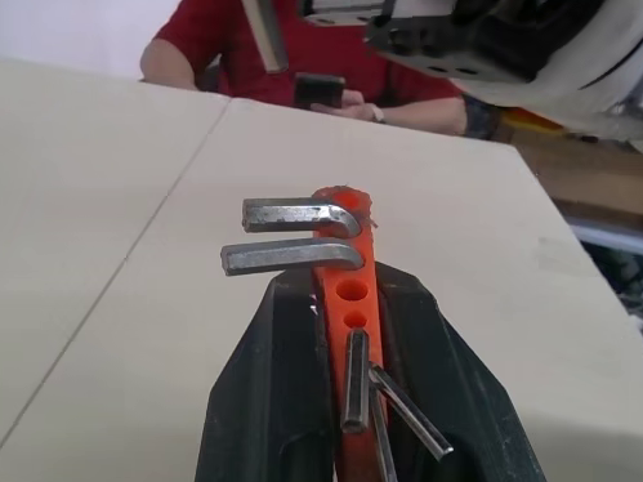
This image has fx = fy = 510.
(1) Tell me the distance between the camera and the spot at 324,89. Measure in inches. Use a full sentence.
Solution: Relative to the camera, the spot at 324,89 sits at a depth of 30.6 inches.
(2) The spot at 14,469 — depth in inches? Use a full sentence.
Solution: The spot at 14,469 lies at roughly 8.5 inches from the camera.
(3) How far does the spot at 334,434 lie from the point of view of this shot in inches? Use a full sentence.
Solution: In camera coordinates, the spot at 334,434 has a depth of 2.6 inches.
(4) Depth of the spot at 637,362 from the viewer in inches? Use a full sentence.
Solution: The spot at 637,362 lies at roughly 14.2 inches from the camera.
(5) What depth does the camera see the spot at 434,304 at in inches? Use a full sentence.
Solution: Measured from the camera, the spot at 434,304 is 3.1 inches away.
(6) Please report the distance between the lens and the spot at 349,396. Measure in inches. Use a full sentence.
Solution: The z-distance from the camera to the spot at 349,396 is 2.5 inches.
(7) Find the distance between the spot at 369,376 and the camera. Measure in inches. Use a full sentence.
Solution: The spot at 369,376 has a depth from the camera of 2.6 inches.
